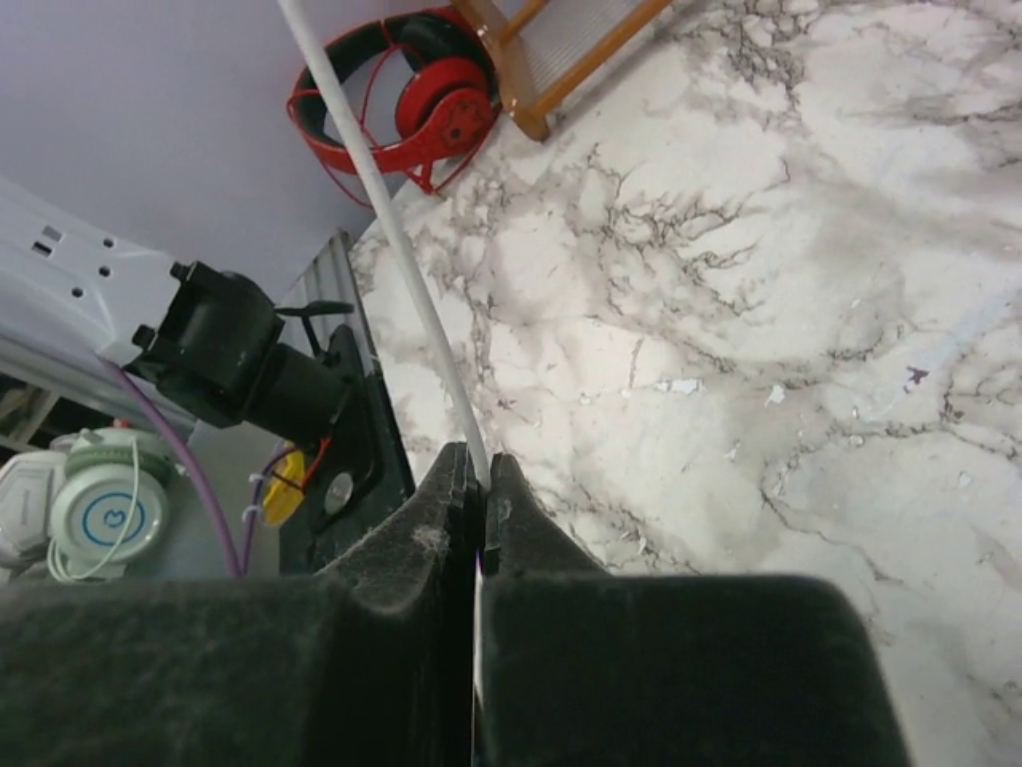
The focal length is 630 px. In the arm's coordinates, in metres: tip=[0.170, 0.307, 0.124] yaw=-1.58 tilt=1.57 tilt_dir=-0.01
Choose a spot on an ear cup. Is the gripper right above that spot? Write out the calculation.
Ear cup: pixel (444, 75)
Going straight down, the gripper lands at: (717, 605)
Offset right in the picture ≈ -0.094 m
Offset up in the picture ≈ 0.425 m
Picture right, in the arm's axes = (cos(yaw), sin(yaw)) = (cos(-1.58), sin(-1.58)) = (-0.009, -1.000)
Picture up, in the arm's axes = (-sin(yaw), cos(yaw)) = (1.000, -0.009)
Move = offset right × picture right + offset up × picture up = -0.094 × (-0.009, -1.000) + 0.425 × (1.000, -0.009) = (0.426, 0.090) m
New position = tip + move = (0.170, 0.307) + (0.426, 0.090) = (0.596, 0.397) m
Distance to move = √(0.426² + 0.090²) = 0.435 m
Lined up (within 0.02 m)? 0.435 ≥ 0.02, so no
